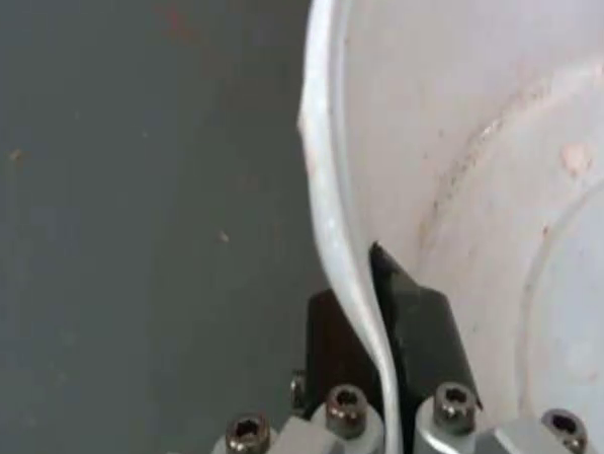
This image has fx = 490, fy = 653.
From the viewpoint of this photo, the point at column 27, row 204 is 16.1 cm away.
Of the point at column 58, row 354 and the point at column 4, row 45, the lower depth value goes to the point at column 58, row 354.
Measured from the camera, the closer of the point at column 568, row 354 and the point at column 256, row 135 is the point at column 568, row 354.
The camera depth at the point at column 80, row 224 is 16.0 cm.
